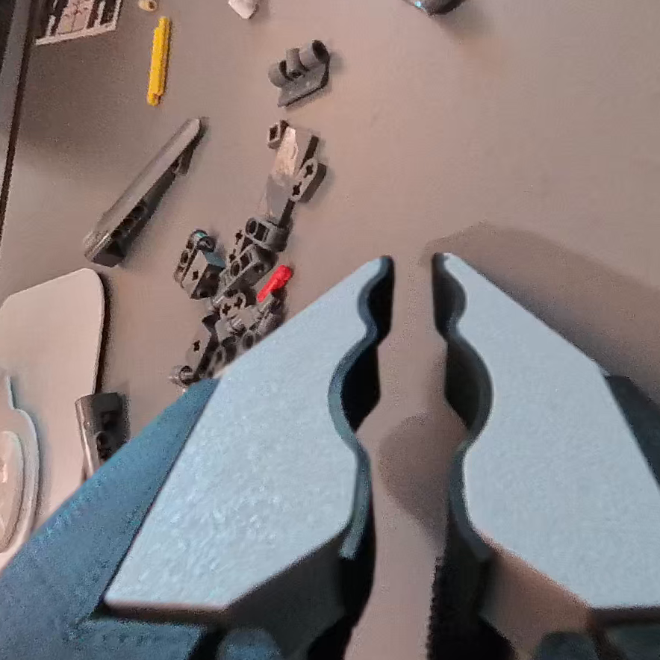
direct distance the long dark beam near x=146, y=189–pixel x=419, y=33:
147 millimetres
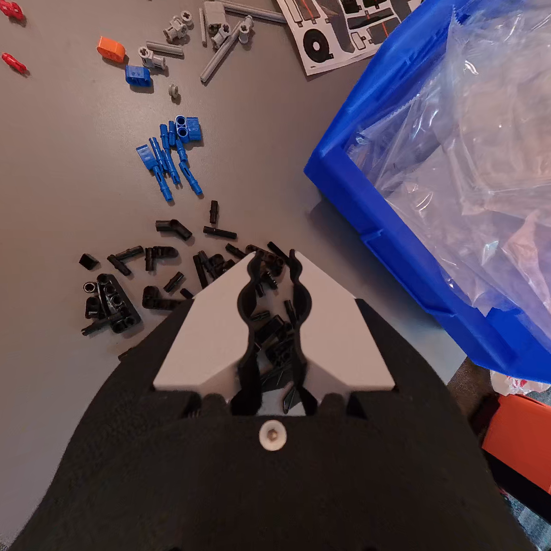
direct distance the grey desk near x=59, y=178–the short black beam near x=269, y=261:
150 millimetres
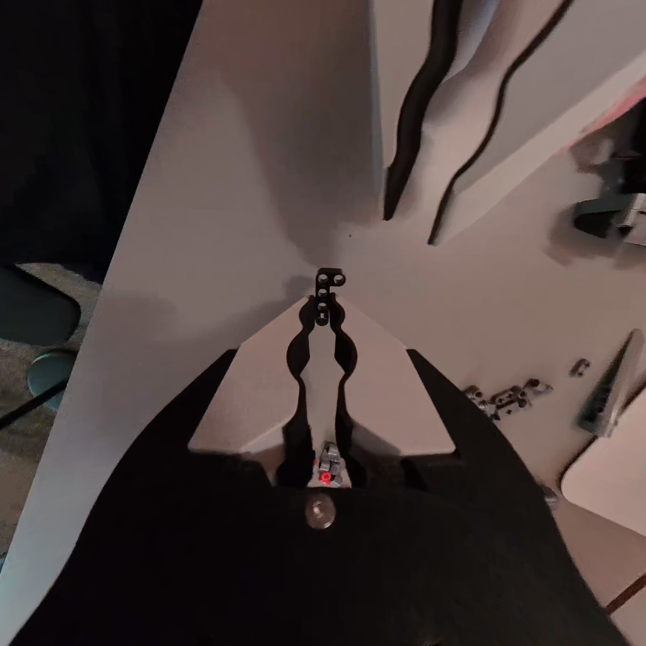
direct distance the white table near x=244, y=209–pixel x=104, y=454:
201 millimetres
